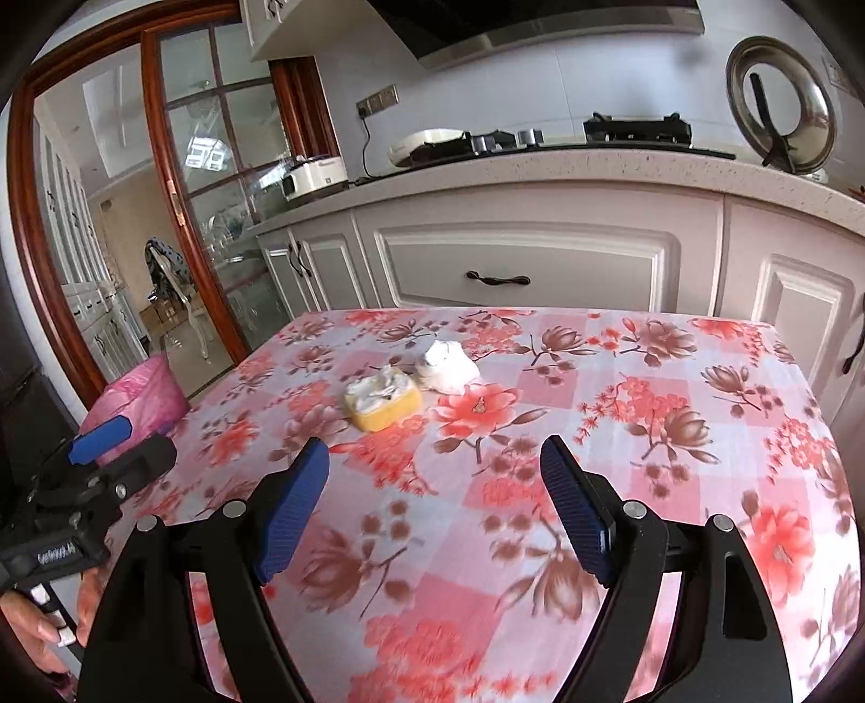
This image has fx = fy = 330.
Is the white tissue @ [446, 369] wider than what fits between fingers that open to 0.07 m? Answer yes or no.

no

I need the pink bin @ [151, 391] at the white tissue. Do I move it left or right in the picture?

right

